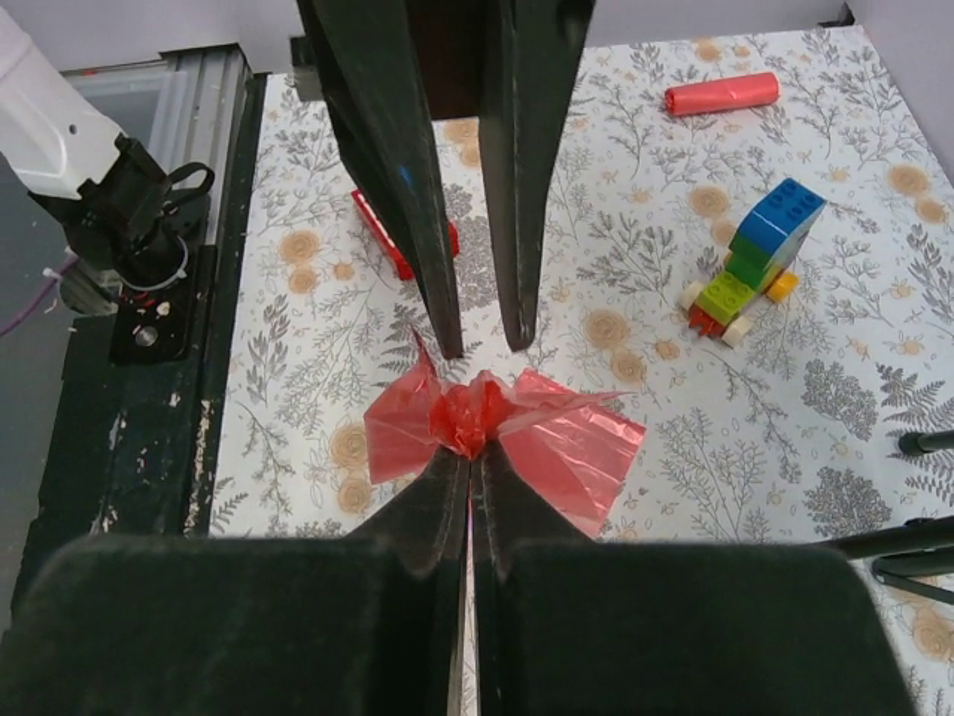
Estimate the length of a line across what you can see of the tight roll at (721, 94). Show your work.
Actual size ≈ 12.2 cm
Endpoints: (667, 103), (779, 86)
Size in pixels = √((779 − 667)² + (103 − 86)²) = 113 px
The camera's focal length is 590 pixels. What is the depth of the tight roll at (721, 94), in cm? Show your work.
Depth = focal length × actual size / size in pixels = 590 × 12.2 / 113 = 63.7 cm
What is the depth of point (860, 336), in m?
0.51
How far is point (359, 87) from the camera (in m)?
0.12
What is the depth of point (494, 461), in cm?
11.7
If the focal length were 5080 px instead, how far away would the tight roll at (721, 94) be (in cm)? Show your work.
Depth = focal length × actual size / size in pixels = 5080 × 12.2 / 113 = 548.5 cm
